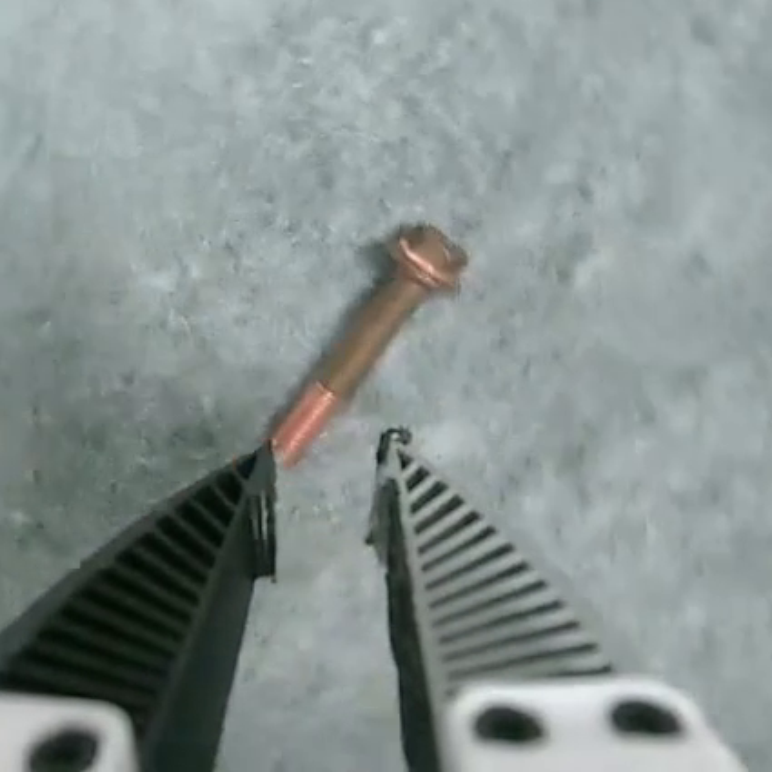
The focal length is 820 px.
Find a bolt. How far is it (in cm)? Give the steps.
Location: (367, 338)
Opposite edges: (267, 432), (448, 236)
Size in pixels = √((448 - 267)² + (432 - 236)²) = 267 px
True size ≈ 7.0 cm
Depth = focal length · true size / size in pixels = 820 · 7.0 / 267 = 21.5 cm
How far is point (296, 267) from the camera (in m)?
0.211
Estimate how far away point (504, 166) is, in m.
0.191
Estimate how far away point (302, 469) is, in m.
0.215
